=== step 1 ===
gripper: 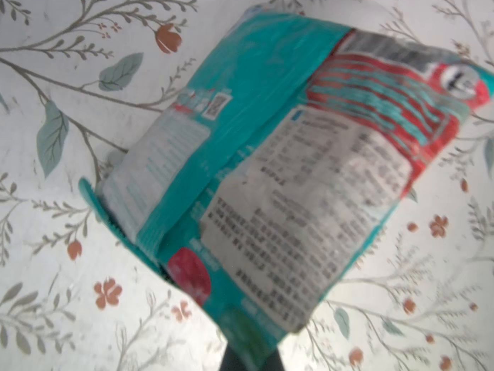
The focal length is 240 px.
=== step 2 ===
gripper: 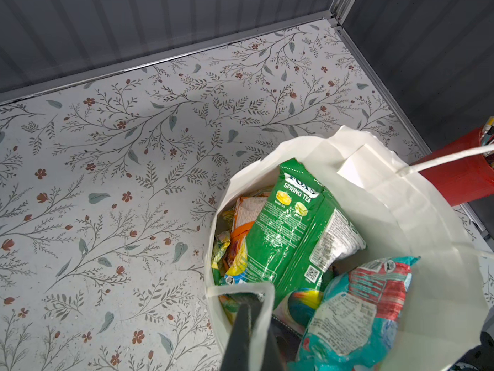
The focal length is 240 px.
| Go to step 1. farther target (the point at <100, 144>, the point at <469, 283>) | point at <469, 283> |
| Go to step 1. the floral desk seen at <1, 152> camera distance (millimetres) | 137 |
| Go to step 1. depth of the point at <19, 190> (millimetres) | 139 |
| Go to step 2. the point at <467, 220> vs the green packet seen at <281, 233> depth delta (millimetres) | 243 |
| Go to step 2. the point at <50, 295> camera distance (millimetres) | 351 |
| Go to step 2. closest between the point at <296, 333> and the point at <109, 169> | point at <296, 333> |
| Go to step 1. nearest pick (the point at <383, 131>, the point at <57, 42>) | point at <383, 131> |
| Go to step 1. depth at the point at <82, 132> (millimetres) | 142 |
